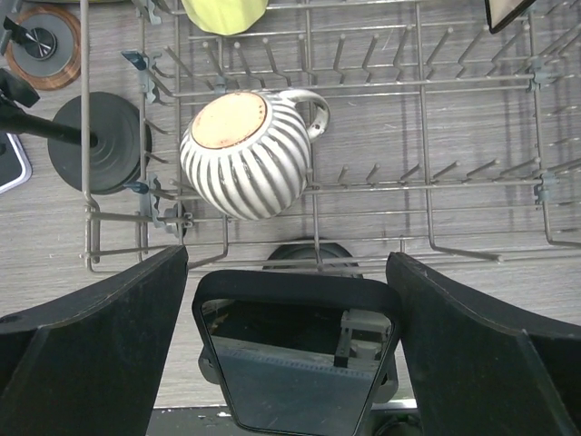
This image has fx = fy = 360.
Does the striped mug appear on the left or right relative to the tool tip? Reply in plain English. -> To center on the striped mug, the arm must translate left.
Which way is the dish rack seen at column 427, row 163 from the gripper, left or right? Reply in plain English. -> For alignment with the dish rack, the direction of travel is right.
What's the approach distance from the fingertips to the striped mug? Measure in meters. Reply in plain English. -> The forward offset of the striped mug from the gripper's fingertips along the tool axis is 0.105 metres.
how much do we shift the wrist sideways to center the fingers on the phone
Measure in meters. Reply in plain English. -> I need to move sideways to line up with the phone, and the move is 0.004 metres right.
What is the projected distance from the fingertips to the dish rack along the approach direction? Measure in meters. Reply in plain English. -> The along-axis distance from the fingertips to the dish rack works out to 0.199 metres.
